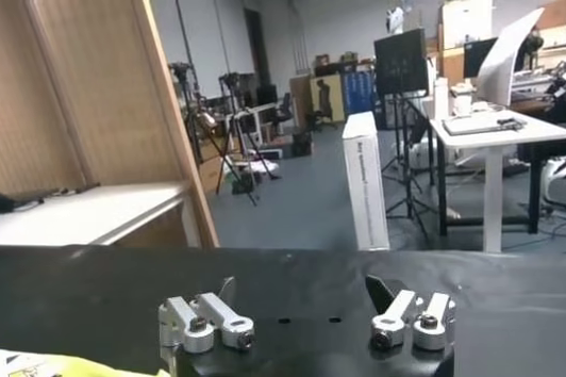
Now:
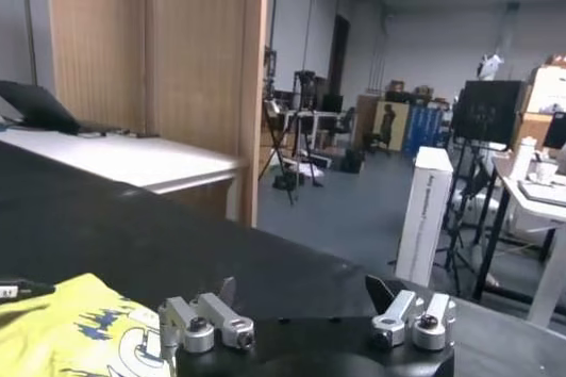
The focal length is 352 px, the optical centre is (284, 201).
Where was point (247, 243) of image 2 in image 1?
[197, 264]
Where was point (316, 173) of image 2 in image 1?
[270, 166]
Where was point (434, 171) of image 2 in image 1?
[360, 138]
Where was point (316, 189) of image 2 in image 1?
[274, 182]
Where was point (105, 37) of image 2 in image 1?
[12, 103]
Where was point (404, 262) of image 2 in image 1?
[361, 227]
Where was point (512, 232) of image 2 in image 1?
[461, 164]
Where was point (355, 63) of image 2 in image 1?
[275, 50]
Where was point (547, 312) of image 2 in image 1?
[497, 228]
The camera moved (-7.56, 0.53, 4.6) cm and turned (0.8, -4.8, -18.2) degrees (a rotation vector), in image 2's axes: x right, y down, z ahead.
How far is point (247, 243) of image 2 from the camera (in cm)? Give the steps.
In image 1: (197, 264)
Lens distortion: small
Without the rotation = (197, 264) rotated by (-0.8, 4.8, 18.2) degrees = (211, 243)
Shift in x = 211 - 247 = -36 px
Pixels from centre = 211 - 284 = -73 px
Depth = (focal length * move right - pixels from centre * move ahead) / shift = (352 * (-7.56) - (-73) * 4.6) / (-36) = (-2661.12 - (-335.8)) / (-36) = -2325.32 / (-36) = 64.6 cm
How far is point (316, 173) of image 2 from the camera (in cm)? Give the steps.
In image 1: (270, 166)
Lens distortion: small
Without the rotation = (270, 166) rotated by (-0.8, 4.8, 18.2) degrees = (310, 173)
Shift in x = 310 - 316 = -6 px, too small to triangulate
Estimated depth: about 495.7 cm
